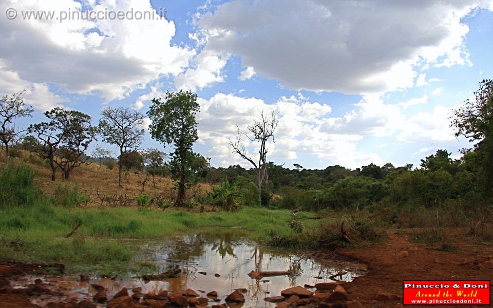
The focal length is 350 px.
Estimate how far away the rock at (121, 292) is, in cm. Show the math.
Edge pixels: (112, 297), (128, 294)
Real size ≈ 24.8 cm
Size in pixels = sqrt((128 - 112)^2 + (297 - 294)^2) = 16 px
Depth = focal length * real size / size in pixels = 350 * 24.8 / 16 = 542.5 cm
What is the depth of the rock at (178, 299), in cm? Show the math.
Edge pixels: (168, 296), (188, 303)
Real size ≈ 31.3 cm
Size in pixels = sqrt((188 - 168)^2 + (303 - 296)^2) = 21 px
Depth = focal length * real size / size in pixels = 350 * 31.3 / 21 = 521.7 cm
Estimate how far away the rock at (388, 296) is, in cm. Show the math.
Edge pixels: (375, 296), (400, 297)
Real size ≈ 38.8 cm
Size in pixels = sqrt((400 - 375)^2 + (297 - 296)^2) = 25 px
Depth = focal length * real size / size in pixels = 350 * 38.8 / 25 = 543.2 cm
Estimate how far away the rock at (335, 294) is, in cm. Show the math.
Edge pixels: (323, 300), (347, 299)
Real size ≈ 35.5 cm
Size in pixels = sqrt((347 - 323)^2 + (300 - 299)^2) = 24 px
Depth = focal length * real size / size in pixels = 350 * 35.5 / 24 = 517.7 cm
